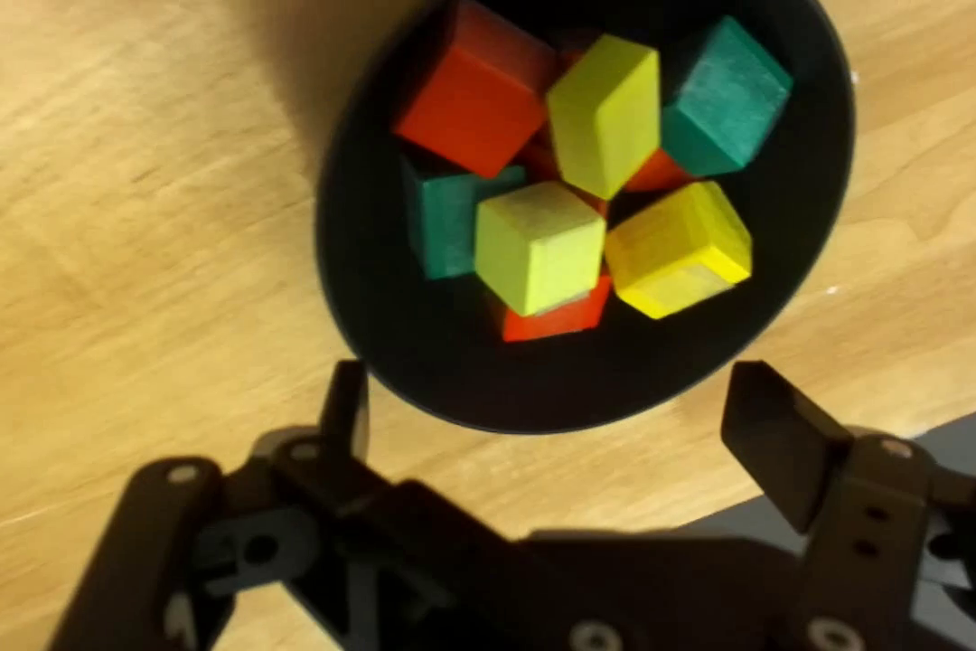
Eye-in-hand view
For a robot that picked up the teal block at x=731, y=99, which way would it carry it to reach the pale yellow block at x=539, y=249, left or right in the frame? Return JSON.

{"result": "left"}

Please say whether the pale yellow block at x=539, y=249 is too wide for gripper fingers that open to 20 mm. Return JSON.

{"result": true}

The pale yellow block at x=539, y=249 is the goal: which vertical direction on screen gets the red block at x=476, y=109 there? Return JSON.

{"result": "down"}

Someone wants to drag the teal block at x=731, y=99 to the red block at x=476, y=109. Do they drag it right or left in the picture? Return JSON.

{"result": "left"}

To head to the pale yellow block at x=539, y=249, should the teal block at x=731, y=99 move down or up in the image? Return JSON.

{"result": "down"}

